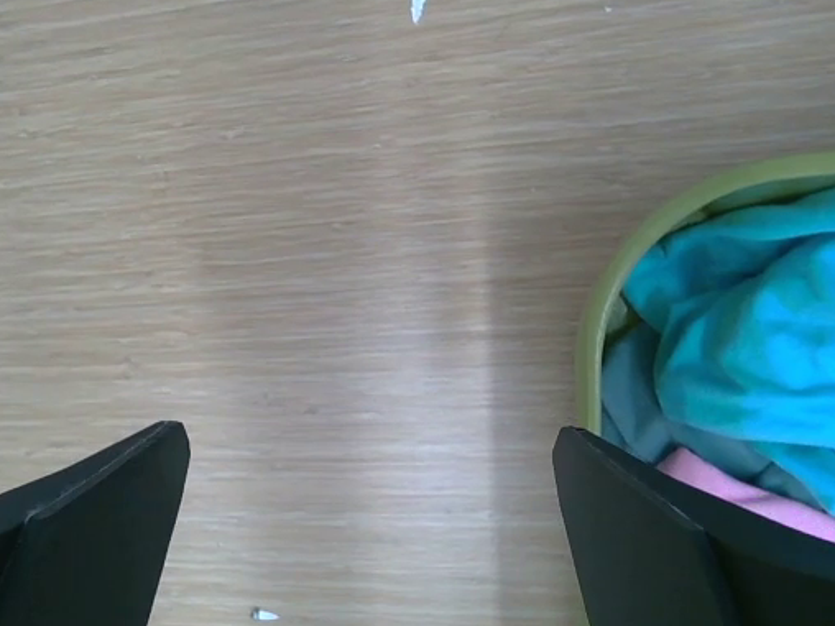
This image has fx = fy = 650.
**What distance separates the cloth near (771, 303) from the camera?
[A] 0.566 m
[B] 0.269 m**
[B]

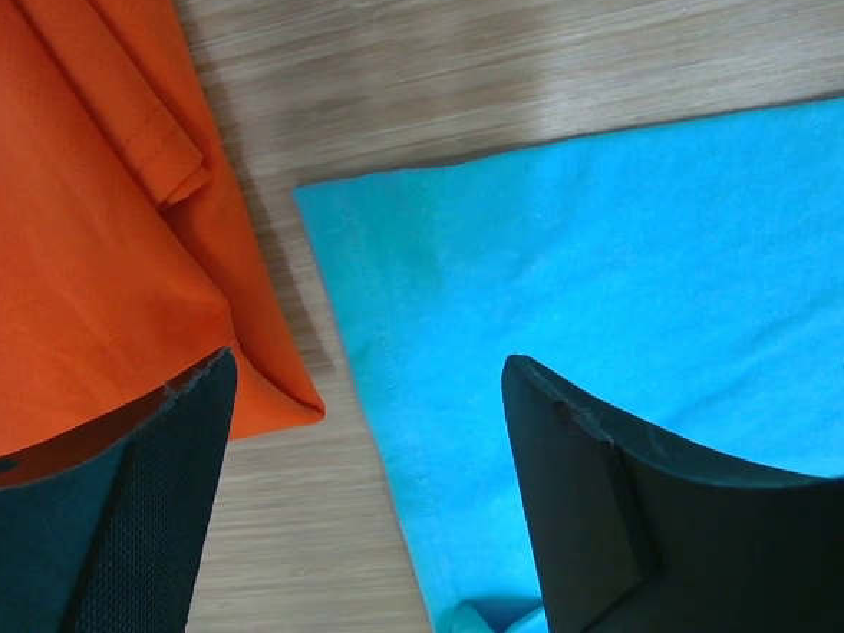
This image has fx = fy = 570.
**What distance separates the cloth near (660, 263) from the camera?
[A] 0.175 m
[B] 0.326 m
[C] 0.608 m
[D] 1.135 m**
[A]

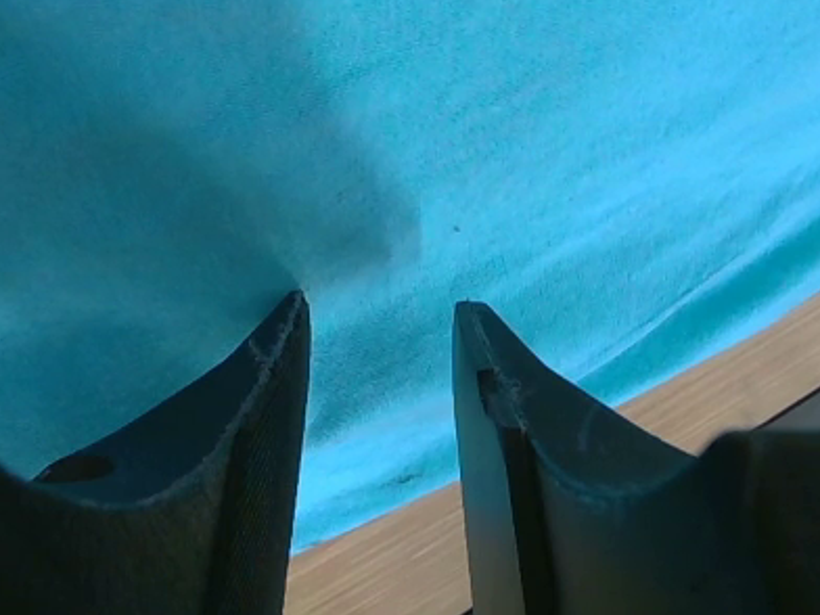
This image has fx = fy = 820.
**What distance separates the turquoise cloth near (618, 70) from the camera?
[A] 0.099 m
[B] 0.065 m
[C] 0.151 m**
[C]

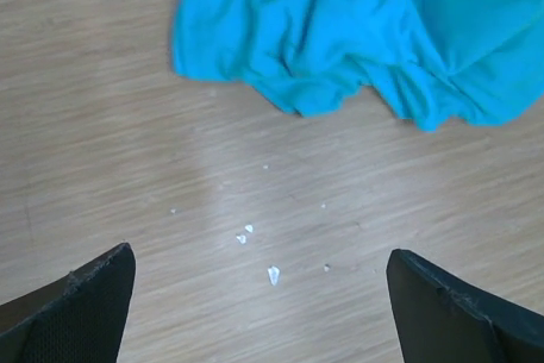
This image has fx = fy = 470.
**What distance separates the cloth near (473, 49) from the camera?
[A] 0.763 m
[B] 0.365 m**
[B]

